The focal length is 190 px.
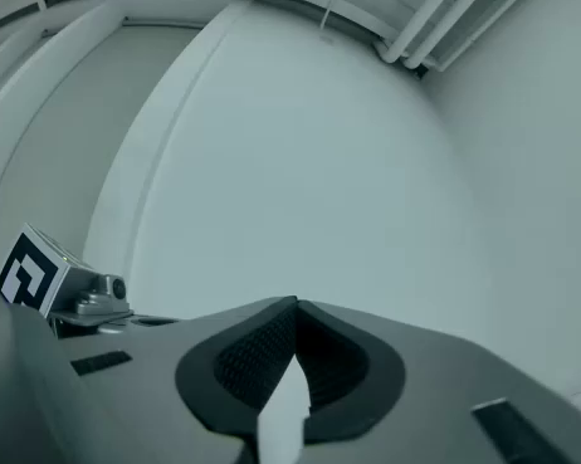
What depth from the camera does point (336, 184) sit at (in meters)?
0.49

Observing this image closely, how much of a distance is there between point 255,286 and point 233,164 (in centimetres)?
26.6

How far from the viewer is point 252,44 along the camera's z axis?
0.55 metres

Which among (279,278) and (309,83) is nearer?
(279,278)

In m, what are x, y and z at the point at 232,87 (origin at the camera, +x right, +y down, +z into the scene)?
(-0.182, -0.423, 0.455)

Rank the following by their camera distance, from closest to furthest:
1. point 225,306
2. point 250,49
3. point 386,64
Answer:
point 225,306 < point 250,49 < point 386,64

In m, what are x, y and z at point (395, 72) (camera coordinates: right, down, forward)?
(0.731, -1.100, 0.922)

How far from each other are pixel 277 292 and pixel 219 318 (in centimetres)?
29.6

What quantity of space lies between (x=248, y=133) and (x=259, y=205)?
0.20 metres

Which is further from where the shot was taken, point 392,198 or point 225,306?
point 392,198

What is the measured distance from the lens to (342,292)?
42.6cm

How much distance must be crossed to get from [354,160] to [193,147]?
45.2 centimetres

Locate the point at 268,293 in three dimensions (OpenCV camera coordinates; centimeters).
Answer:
(-4.3, 11.9, 36.1)

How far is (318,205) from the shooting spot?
1.495ft

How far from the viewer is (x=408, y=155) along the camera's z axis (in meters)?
0.65

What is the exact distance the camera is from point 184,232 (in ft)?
1.09

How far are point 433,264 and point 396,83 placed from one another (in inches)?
43.12

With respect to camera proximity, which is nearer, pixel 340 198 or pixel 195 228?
pixel 195 228

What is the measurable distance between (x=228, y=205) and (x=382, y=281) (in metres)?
0.43

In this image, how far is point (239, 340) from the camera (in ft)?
0.22

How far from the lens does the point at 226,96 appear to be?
1.448 feet

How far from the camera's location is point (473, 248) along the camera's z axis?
67.0 cm

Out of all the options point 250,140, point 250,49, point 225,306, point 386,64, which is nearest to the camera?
point 225,306
